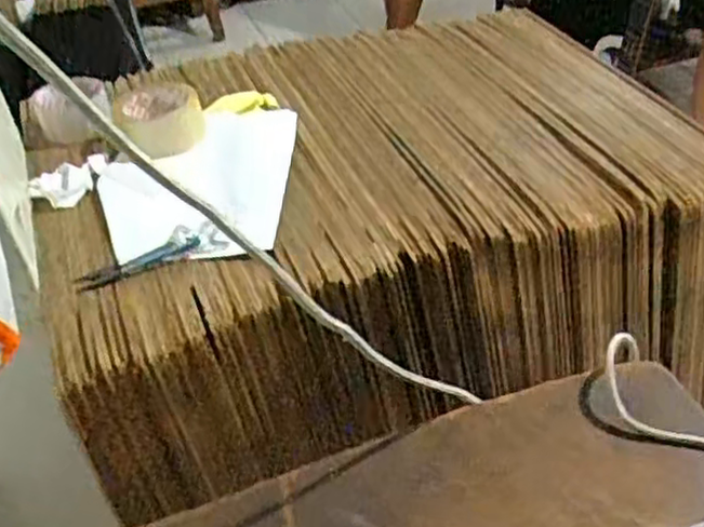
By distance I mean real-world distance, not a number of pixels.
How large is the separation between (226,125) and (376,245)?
32.4 cm

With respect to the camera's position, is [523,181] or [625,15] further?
[625,15]

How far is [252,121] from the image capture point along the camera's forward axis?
3.350ft

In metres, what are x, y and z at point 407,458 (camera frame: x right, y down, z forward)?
(0.044, 0.156, 0.617)

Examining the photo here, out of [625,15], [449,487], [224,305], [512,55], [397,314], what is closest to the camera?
[449,487]

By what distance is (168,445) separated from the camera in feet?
2.46

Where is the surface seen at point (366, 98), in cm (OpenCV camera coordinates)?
(2.0, -22.5, 107.1)

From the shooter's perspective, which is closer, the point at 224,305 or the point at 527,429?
the point at 527,429

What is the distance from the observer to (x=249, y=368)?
0.76 m

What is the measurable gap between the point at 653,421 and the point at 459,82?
0.57m

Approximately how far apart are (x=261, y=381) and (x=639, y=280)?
43.8 cm

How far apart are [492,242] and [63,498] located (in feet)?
1.82

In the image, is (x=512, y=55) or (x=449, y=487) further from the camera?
(x=512, y=55)

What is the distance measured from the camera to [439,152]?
93.4cm

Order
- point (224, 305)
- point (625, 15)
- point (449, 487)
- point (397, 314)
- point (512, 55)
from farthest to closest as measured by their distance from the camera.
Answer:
1. point (625, 15)
2. point (512, 55)
3. point (397, 314)
4. point (224, 305)
5. point (449, 487)

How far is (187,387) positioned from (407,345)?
0.772ft

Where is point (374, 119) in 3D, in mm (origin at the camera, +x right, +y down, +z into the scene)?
(31, -188, 1023)

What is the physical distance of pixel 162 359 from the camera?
27.56 inches

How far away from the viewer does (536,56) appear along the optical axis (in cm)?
113.3

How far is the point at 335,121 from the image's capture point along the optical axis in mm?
1032

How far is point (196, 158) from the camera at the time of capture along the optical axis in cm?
97.3

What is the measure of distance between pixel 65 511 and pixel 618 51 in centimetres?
210.2

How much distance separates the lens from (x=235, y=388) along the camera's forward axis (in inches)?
29.71
